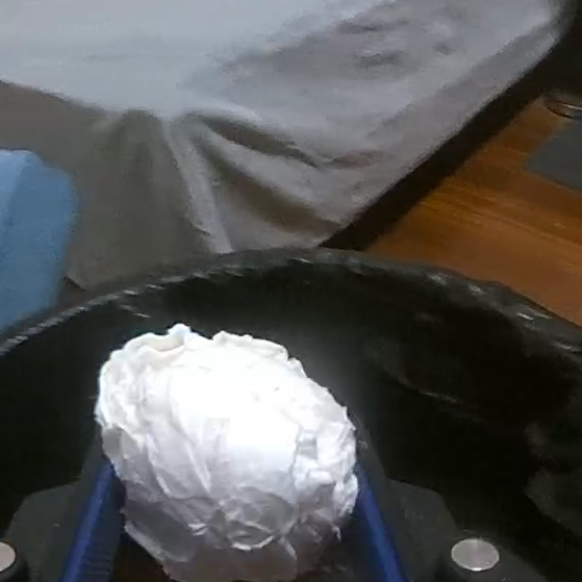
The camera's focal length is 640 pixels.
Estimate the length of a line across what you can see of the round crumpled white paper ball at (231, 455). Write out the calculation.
Physical size ≈ 4.3 cm
Edges: (107, 458), (357, 453)
Size in the image = √((357 - 107)² + (458 - 453)²) = 250 px
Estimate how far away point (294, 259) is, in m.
0.319
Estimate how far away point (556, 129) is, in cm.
141.3
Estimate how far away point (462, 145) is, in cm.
138.9
